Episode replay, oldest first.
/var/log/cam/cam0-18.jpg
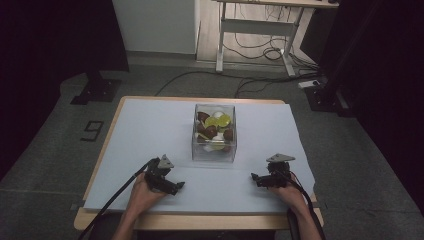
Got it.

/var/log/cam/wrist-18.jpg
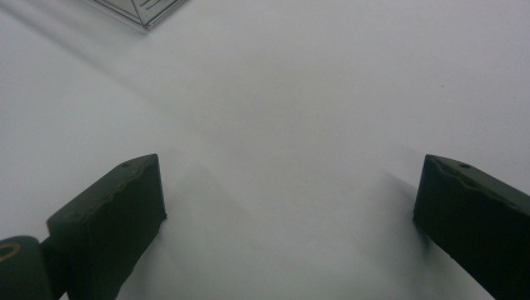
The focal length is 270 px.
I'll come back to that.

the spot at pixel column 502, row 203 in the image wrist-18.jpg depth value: 0.06 m
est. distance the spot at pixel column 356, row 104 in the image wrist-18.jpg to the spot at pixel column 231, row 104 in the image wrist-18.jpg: 0.05 m
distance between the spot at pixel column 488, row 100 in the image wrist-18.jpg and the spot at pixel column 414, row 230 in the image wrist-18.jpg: 0.07 m
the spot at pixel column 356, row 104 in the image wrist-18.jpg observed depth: 0.12 m
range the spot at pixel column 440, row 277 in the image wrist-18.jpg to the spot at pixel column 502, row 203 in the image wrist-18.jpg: 0.03 m
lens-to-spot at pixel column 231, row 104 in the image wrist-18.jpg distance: 0.12 m
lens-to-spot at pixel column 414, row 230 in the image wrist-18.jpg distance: 0.09 m
